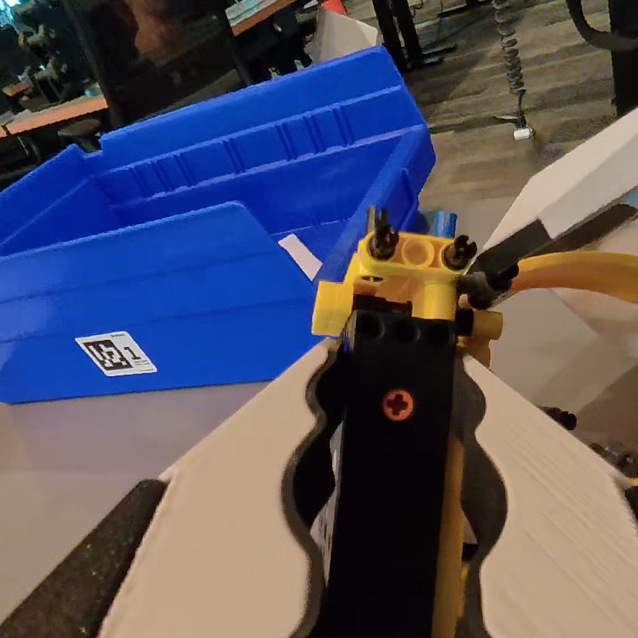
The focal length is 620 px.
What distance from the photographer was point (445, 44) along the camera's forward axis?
164.91 inches

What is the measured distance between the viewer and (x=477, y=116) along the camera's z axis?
291.5cm

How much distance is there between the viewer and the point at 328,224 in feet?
1.619

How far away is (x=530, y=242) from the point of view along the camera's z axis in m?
0.138

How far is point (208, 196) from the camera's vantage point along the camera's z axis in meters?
0.525

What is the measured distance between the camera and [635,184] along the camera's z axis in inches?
5.30

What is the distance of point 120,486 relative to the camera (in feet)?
1.051
